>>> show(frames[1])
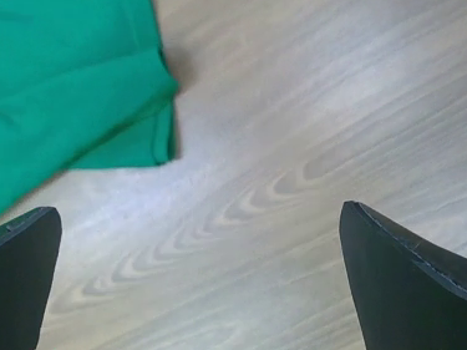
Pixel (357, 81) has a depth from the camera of 34.1 centimetres.
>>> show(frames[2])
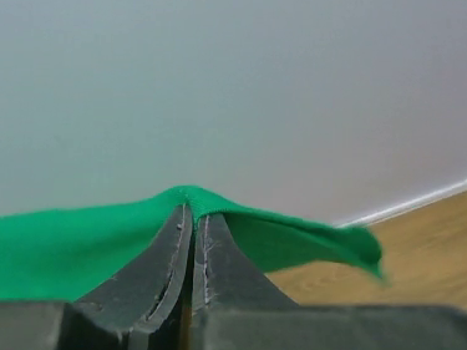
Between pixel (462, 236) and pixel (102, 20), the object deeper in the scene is pixel (462, 236).
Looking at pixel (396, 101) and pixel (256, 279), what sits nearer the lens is pixel (256, 279).
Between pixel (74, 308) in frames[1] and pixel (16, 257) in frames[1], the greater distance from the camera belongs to pixel (74, 308) in frames[1].
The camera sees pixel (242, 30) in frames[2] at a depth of 49.0 centimetres.
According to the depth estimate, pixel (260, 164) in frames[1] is 36.0 centimetres from the camera.
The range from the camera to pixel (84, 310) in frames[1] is 39.9 centimetres.
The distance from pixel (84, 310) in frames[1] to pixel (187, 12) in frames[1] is 24.9 centimetres.
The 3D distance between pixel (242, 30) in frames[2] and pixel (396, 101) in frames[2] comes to 22.2 centimetres.
